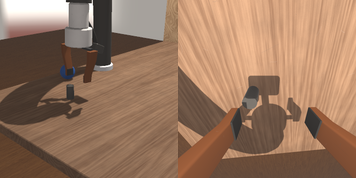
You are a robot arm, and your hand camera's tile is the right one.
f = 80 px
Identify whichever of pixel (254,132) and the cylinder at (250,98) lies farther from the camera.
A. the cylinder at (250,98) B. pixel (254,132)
B
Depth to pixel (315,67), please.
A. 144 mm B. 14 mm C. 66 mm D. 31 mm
A
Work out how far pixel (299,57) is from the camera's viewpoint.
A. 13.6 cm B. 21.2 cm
A
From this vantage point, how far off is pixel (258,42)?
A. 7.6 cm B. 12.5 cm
B
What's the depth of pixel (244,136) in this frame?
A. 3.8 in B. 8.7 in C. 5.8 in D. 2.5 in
B
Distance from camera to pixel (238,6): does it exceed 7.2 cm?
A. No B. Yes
B
